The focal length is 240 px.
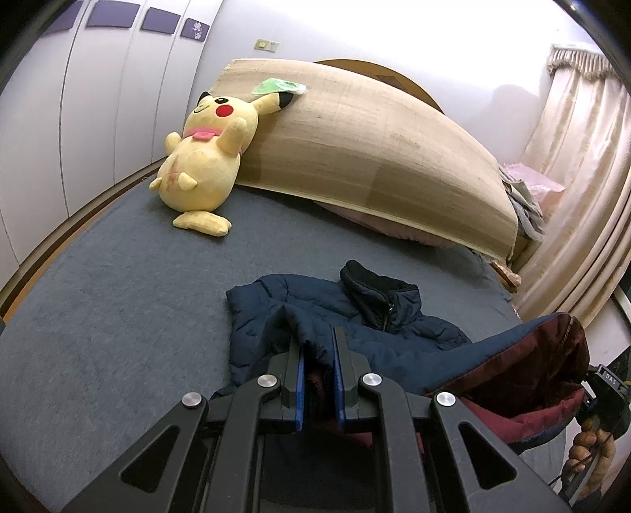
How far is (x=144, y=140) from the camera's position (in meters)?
1.112

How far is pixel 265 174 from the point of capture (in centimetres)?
59.7

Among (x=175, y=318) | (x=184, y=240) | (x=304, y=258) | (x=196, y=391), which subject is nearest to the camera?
(x=196, y=391)

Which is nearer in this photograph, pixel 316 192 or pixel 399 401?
pixel 399 401

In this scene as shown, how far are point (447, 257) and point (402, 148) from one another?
1.594 feet

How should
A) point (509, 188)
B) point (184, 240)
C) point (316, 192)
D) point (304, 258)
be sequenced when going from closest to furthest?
1. point (184, 240)
2. point (304, 258)
3. point (316, 192)
4. point (509, 188)

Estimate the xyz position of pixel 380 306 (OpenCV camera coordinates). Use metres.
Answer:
(0.106, 0.061, 0.392)

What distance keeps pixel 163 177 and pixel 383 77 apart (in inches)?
64.91

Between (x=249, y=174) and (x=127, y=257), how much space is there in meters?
0.387

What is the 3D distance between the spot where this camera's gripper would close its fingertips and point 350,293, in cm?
29.2

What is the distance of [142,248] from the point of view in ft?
1.162

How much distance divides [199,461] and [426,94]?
1.973m

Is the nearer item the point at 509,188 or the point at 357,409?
the point at 357,409

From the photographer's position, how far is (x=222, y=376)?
10.44 inches

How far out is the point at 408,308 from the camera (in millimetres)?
424

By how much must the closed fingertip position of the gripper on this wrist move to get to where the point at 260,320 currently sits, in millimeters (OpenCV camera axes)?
(-72, 31, 171)

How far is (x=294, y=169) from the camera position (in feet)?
1.925

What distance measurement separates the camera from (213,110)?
15.63 inches

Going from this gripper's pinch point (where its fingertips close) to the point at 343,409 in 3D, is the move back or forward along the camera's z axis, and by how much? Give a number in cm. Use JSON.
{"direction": "back", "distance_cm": 6.1}

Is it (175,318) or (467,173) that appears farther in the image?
(467,173)

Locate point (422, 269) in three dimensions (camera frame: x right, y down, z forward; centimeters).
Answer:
(31.9, -0.2, 67.8)

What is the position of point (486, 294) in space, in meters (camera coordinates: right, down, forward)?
(0.648, 0.093, 0.751)

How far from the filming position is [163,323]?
0.281 metres

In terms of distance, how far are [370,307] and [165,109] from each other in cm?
180.2

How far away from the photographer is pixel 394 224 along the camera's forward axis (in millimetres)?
693

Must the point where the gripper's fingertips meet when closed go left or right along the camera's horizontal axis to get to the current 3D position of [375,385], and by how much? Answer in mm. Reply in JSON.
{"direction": "right", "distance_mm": 21}

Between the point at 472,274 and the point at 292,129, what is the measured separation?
2.725 feet
